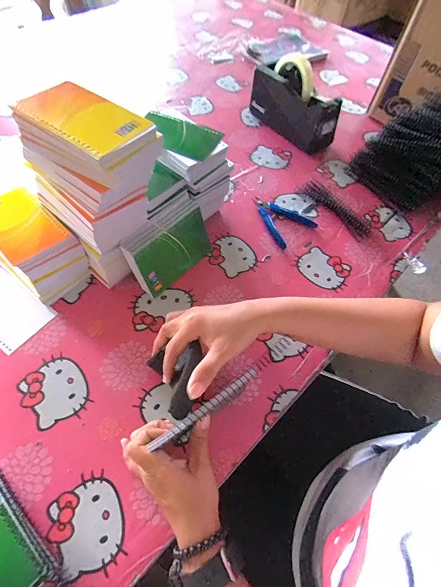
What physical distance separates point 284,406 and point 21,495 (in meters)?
0.31

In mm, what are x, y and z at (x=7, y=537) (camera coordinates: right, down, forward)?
(-189, 217, 253)

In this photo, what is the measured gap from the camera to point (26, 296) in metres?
0.43

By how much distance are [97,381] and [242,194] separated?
0.41 m

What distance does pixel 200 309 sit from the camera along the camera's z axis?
0.33 meters

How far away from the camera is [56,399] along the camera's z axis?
36.3cm

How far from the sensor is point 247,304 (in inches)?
12.93

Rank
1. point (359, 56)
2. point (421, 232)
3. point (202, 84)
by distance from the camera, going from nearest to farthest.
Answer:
point (421, 232)
point (202, 84)
point (359, 56)

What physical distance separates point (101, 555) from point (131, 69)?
120.1cm

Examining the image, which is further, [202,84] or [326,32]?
[326,32]

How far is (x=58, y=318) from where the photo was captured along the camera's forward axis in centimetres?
42.1

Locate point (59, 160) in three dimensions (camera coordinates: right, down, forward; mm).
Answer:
(-171, -140, 330)

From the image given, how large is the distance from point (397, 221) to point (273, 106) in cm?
35.9

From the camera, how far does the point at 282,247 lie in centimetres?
51.8

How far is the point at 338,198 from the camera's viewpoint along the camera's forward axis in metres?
0.59

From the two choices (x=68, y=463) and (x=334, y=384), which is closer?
(x=68, y=463)

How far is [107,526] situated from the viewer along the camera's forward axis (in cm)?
29.9

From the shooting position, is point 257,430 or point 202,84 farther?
point 202,84

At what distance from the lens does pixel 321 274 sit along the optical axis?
49.6cm

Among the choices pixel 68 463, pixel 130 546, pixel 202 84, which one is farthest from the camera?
pixel 202 84

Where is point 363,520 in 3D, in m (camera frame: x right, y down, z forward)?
(0.126, 0.201, 0.256)

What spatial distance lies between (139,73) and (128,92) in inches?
4.14

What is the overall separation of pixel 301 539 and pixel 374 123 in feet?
2.71
